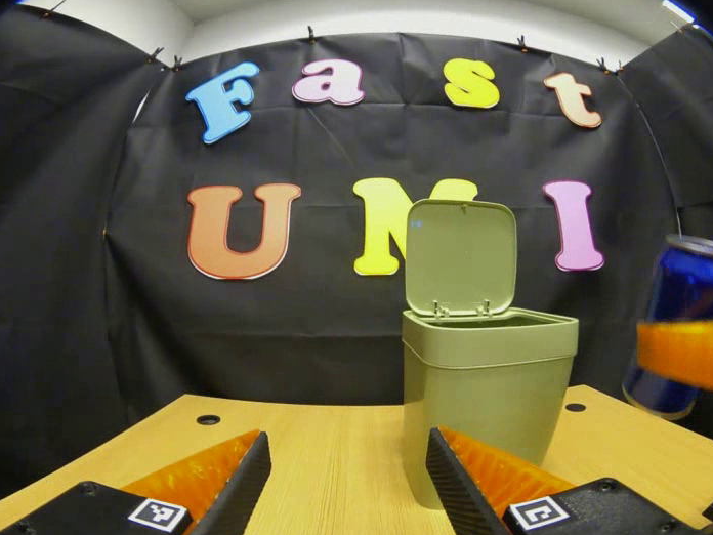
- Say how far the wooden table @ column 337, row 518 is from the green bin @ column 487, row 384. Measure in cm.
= 25.6
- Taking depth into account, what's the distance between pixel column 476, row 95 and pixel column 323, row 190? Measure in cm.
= 60.9
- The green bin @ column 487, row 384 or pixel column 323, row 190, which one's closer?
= green bin @ column 487, row 384
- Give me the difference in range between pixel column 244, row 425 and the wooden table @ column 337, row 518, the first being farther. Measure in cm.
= 25.9
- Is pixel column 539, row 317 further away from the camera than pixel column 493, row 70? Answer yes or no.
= No
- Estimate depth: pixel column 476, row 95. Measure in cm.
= 85.5
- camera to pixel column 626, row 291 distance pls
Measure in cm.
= 70.2
